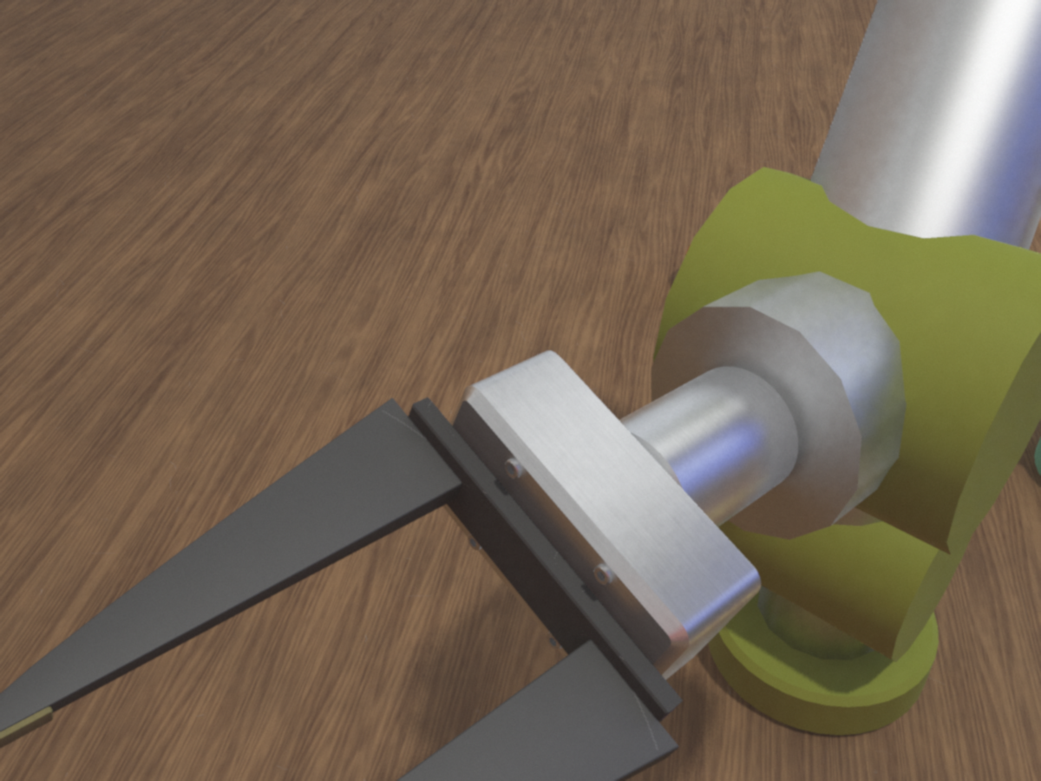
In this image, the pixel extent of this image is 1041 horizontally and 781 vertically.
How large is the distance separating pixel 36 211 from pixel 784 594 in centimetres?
90.2

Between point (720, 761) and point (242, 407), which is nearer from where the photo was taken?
point (720, 761)

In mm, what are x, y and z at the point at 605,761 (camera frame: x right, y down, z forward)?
(19, 81, 219)

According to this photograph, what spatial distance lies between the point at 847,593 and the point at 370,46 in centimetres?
117.6

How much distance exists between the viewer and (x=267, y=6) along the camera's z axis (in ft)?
5.228

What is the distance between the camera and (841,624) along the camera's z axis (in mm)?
523

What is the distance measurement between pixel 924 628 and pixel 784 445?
1.168 feet

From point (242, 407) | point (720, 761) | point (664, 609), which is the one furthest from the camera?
point (242, 407)

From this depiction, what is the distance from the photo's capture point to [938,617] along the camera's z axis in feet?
2.067

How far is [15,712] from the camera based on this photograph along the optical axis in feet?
0.625

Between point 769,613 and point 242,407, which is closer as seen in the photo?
point 769,613

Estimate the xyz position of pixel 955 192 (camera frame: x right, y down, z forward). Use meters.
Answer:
(0.137, -0.062, 0.314)

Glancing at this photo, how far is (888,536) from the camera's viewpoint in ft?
1.622

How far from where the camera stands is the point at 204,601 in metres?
0.216

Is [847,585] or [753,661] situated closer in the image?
[847,585]

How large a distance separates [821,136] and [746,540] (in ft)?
2.564

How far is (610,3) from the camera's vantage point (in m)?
1.574

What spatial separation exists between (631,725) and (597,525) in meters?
0.046

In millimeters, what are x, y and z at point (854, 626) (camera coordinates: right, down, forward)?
(172, 121, 515)

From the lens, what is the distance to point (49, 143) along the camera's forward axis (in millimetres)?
1207

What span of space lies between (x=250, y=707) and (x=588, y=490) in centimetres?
42.2

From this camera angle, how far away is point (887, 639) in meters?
0.502

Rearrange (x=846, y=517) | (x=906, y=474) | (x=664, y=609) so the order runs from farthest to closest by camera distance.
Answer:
(x=846, y=517)
(x=906, y=474)
(x=664, y=609)
